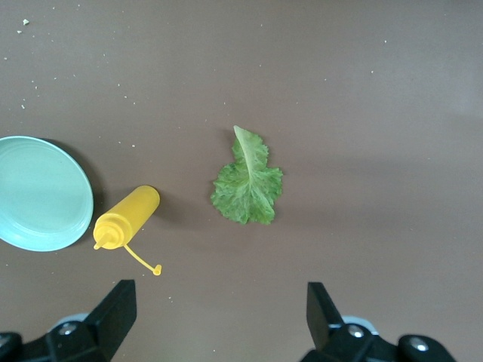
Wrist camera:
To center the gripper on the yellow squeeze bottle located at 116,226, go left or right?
I'd say left.
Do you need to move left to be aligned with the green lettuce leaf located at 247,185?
No
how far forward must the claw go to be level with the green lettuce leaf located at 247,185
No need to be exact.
The green lettuce leaf located at 247,185 is 12 in ahead.
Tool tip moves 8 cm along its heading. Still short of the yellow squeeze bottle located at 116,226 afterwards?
Yes
